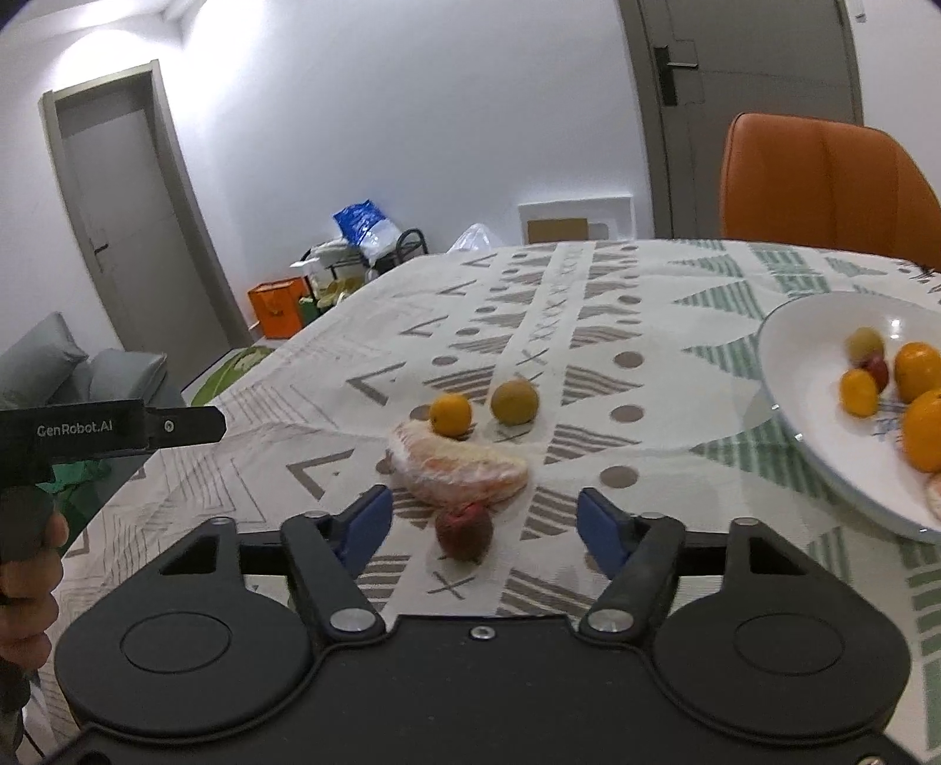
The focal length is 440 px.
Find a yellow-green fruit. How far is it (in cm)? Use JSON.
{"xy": [515, 402], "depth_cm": 23.9}
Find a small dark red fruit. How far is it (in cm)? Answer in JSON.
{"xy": [463, 533], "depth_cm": 17.2}
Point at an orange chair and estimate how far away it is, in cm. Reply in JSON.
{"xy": [824, 183], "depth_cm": 50.0}
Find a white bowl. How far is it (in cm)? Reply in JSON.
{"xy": [788, 377], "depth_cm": 19.0}
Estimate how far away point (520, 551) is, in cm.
17.6
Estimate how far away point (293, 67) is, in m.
1.535
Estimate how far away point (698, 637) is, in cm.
4.9
